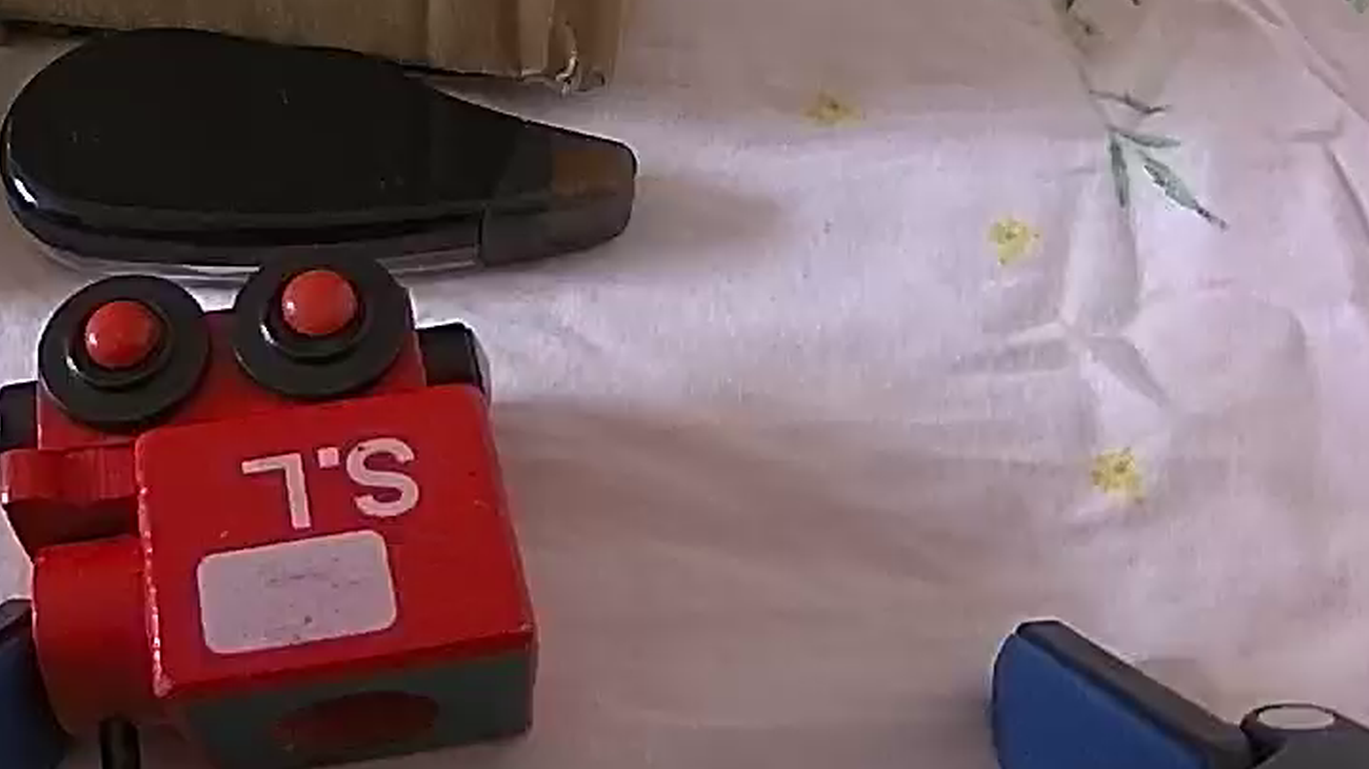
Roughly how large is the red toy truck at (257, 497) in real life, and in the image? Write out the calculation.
Actual span ≈ 4.7 cm
Opposite edges: (226, 311), (302, 768)
Span in pixels = √((302 - 226)² + (768 - 311)²) = 463 px
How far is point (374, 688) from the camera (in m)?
0.127
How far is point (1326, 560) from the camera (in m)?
0.153
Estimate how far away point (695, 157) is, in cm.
19.8
